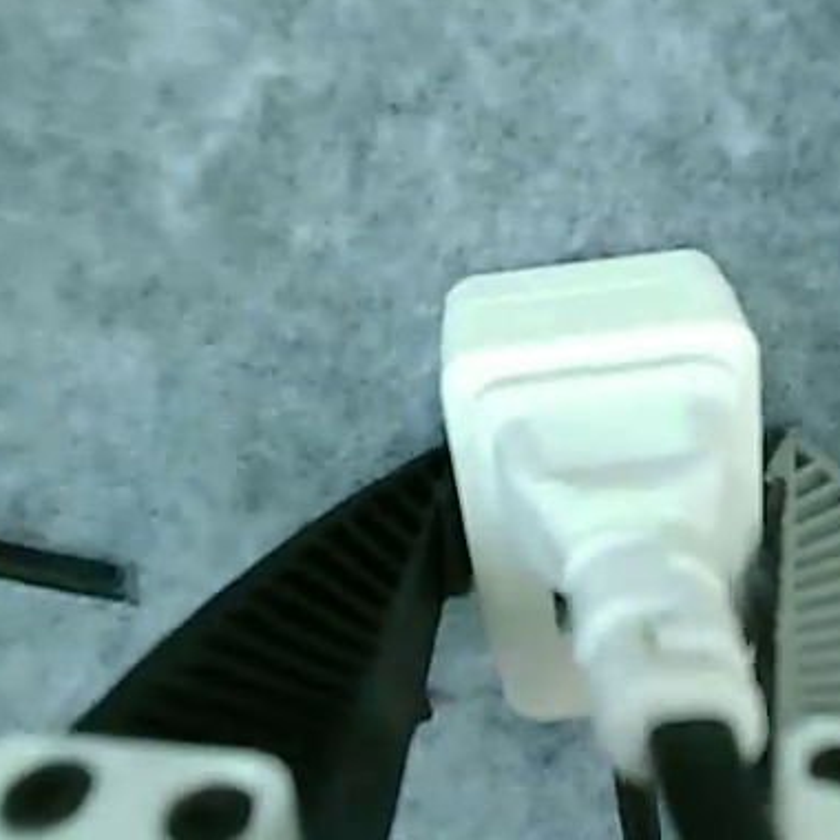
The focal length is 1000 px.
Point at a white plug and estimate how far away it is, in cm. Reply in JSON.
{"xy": [600, 381], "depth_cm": 9.1}
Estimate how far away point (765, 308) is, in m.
0.11
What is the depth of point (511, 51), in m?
0.09
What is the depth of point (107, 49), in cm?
8.8
